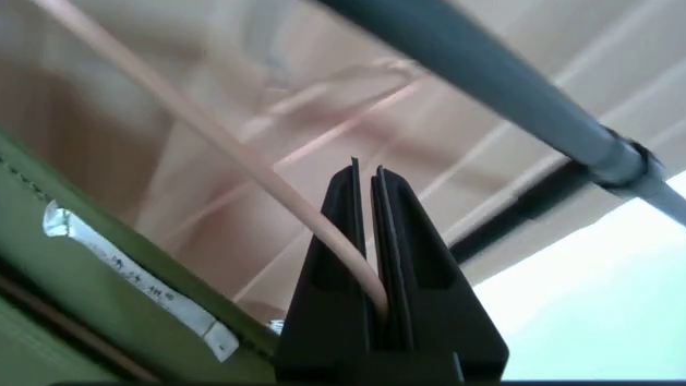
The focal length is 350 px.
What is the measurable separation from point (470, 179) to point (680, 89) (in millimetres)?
317

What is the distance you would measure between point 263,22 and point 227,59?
0.046 metres

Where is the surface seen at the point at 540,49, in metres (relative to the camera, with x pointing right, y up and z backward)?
(0.221, 0.160, -0.388)

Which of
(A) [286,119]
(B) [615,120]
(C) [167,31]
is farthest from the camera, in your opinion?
(B) [615,120]

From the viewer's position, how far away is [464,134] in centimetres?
48.1

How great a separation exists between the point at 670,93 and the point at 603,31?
23.4cm

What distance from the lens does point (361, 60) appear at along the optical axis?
337mm

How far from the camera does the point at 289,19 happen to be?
28.8 cm

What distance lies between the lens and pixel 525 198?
25.3 cm

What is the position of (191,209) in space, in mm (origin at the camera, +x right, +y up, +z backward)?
(-195, -22, -449)

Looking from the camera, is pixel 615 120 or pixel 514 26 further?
pixel 615 120

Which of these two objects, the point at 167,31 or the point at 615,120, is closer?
the point at 167,31

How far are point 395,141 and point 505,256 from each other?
532 mm

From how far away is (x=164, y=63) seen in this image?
0.293m

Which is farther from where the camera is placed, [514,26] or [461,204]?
[461,204]

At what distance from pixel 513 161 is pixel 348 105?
0.347m

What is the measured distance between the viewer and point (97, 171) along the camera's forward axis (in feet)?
1.193

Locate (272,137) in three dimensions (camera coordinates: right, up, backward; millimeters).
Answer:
(-78, 61, -390)

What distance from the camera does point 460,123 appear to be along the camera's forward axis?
460mm

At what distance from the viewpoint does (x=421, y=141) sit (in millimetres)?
467

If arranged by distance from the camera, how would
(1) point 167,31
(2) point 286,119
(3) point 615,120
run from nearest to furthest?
(1) point 167,31 < (2) point 286,119 < (3) point 615,120

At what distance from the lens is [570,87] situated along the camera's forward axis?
1.495ft
